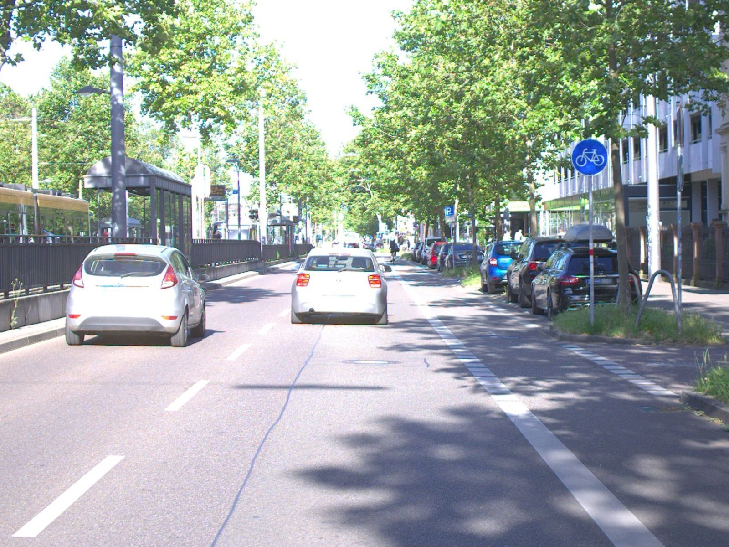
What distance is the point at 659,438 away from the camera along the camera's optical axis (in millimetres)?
12357

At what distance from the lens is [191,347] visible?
69.6 ft

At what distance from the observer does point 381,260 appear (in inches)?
1093

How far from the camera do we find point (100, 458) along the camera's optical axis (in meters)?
10.8

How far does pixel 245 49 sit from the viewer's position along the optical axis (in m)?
56.7

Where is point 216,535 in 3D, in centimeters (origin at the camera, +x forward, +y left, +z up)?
(818, 78, -136)

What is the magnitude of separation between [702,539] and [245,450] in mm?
4063

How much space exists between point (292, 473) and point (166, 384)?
587 centimetres

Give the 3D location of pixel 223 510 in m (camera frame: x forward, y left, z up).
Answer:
(8.94, 0.81, -1.34)

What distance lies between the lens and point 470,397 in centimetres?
1541

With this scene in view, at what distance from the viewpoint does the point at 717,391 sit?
14811 mm

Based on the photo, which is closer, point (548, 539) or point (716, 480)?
point (548, 539)

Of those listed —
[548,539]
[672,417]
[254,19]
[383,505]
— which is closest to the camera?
[548,539]

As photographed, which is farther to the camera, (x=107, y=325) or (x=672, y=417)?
(x=107, y=325)

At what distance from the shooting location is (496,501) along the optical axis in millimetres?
9344

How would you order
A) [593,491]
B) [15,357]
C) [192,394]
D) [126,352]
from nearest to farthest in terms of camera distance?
[593,491]
[192,394]
[15,357]
[126,352]

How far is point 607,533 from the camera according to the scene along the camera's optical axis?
8.32 metres

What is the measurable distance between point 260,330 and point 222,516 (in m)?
16.1

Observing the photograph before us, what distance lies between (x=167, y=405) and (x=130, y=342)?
8.11 m

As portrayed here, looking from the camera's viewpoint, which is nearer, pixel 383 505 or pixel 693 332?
pixel 383 505

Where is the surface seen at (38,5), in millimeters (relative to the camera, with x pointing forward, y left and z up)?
(29076, 6072, 4949)

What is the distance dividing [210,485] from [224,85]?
155 ft

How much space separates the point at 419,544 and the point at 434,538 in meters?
0.18
